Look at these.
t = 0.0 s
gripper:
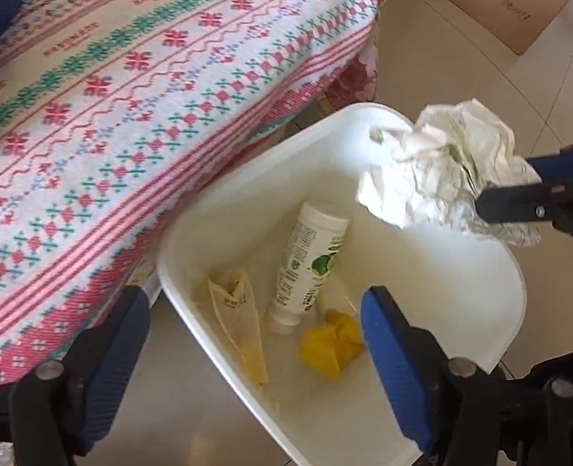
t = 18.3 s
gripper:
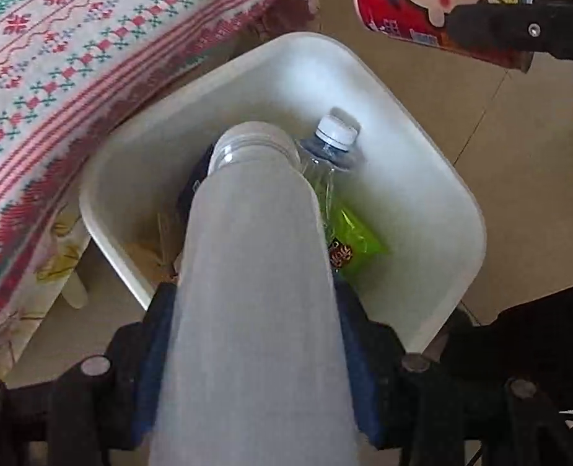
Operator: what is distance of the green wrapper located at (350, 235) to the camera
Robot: 353 mm
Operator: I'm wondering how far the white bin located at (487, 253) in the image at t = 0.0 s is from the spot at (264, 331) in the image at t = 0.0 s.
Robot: 249 mm
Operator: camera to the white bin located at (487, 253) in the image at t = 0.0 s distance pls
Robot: 283 mm
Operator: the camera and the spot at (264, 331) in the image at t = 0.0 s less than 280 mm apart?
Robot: no
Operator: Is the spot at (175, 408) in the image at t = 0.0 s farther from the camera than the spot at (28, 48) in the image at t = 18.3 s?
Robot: yes
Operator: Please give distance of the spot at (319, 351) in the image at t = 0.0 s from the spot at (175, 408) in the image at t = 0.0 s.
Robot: 185 mm
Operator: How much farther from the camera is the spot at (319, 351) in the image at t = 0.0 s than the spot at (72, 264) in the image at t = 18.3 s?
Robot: 184 mm
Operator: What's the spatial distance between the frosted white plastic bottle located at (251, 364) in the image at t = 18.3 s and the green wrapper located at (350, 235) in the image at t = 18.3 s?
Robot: 282 mm
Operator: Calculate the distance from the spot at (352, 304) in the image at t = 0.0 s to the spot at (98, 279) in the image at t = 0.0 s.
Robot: 336 mm
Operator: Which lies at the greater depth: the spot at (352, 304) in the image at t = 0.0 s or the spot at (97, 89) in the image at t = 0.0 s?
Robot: the spot at (352, 304) in the image at t = 0.0 s
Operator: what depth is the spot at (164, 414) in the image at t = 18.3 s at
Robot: 76 mm
